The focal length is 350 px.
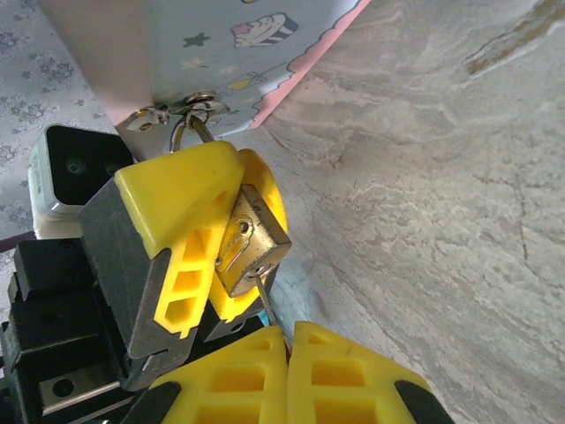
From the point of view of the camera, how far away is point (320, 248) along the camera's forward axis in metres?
0.186

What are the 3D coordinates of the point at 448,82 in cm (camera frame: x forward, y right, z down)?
(8.3, 4.0, -3.2)

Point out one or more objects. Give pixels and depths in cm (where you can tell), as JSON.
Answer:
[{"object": "pastel tin", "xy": [212, 53]}, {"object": "key", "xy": [263, 299]}, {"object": "padlock", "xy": [252, 243], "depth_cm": 10.9}]

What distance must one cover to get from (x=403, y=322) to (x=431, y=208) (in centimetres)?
5.5

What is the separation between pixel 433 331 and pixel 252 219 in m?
0.073

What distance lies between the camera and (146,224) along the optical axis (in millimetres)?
97

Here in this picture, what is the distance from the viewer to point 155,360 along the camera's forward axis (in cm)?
11.4

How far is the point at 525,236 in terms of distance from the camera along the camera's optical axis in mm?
77

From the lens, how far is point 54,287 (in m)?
0.124

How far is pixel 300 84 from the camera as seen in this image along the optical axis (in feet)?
0.492

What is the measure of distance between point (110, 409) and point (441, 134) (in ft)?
0.465

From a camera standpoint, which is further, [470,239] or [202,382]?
[470,239]

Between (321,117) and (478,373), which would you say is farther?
(321,117)

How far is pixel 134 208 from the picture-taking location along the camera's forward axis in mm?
100

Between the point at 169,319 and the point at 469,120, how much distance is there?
0.337 ft

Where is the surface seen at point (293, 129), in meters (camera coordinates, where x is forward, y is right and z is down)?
(0.171, 0.005, -0.041)

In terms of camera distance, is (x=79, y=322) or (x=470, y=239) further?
(x=79, y=322)

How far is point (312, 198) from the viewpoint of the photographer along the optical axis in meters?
0.175
